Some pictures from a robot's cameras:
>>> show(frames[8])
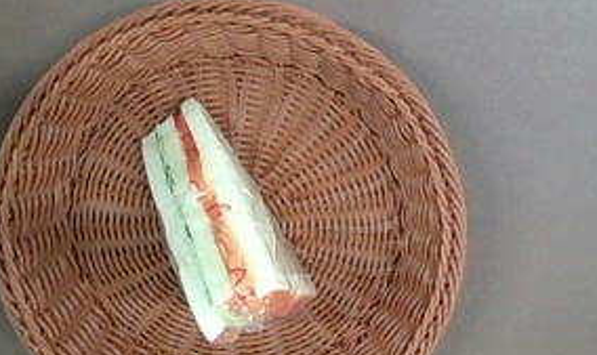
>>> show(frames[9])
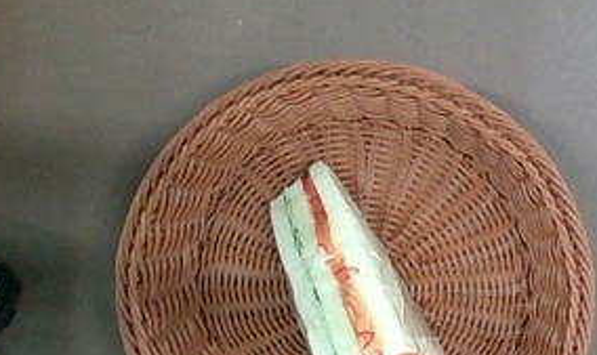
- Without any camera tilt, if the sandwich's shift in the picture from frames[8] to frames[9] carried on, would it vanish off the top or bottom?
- bottom
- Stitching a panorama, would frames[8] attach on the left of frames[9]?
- no
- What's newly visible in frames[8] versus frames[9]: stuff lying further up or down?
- down
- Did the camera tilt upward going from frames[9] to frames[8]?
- no
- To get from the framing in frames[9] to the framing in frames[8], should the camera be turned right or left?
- right
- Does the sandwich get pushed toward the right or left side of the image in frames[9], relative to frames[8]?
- right
